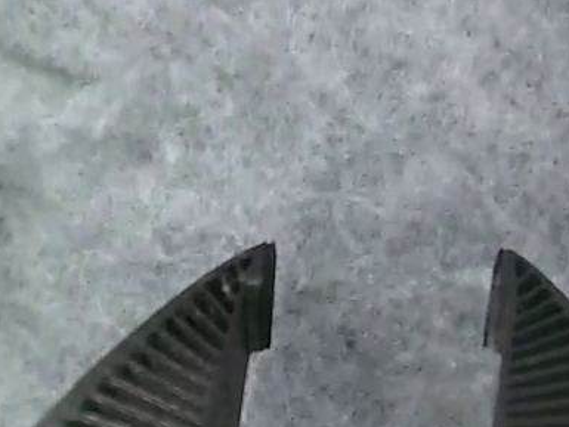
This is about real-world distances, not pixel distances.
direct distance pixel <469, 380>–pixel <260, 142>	2.6 inches
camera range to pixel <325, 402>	5.4 inches
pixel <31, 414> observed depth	5.4 inches
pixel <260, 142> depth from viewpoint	5.4 inches
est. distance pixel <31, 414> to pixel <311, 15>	3.8 inches
